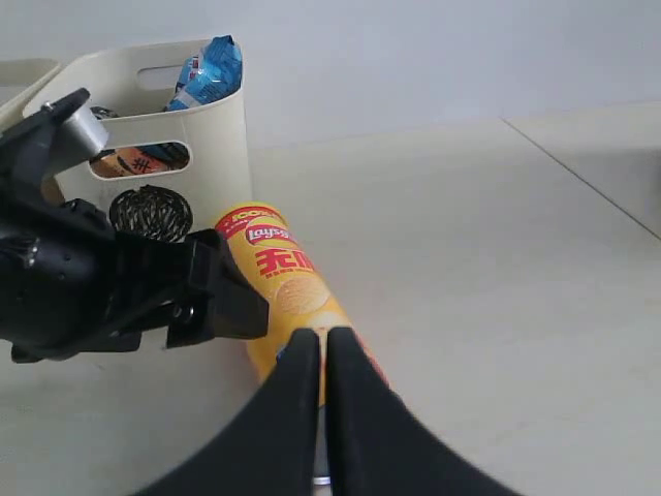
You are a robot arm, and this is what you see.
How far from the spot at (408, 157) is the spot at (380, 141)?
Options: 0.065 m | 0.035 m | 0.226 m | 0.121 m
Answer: 0.065 m
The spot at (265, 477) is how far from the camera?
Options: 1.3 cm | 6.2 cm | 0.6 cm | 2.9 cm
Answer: 6.2 cm
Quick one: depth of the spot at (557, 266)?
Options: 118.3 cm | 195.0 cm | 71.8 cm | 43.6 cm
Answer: 43.6 cm
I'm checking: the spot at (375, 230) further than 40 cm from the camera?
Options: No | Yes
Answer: Yes
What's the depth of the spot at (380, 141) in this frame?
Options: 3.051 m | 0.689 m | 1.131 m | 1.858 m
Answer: 0.689 m
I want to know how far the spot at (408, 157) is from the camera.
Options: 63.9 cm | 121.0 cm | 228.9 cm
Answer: 63.9 cm
